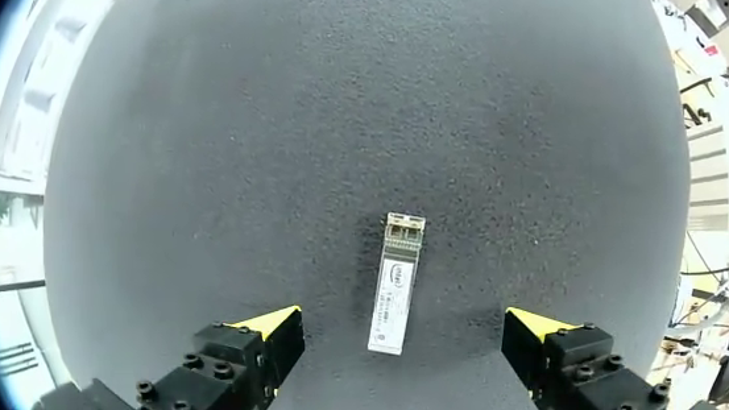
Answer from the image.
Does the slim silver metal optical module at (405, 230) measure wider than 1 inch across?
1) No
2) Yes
1
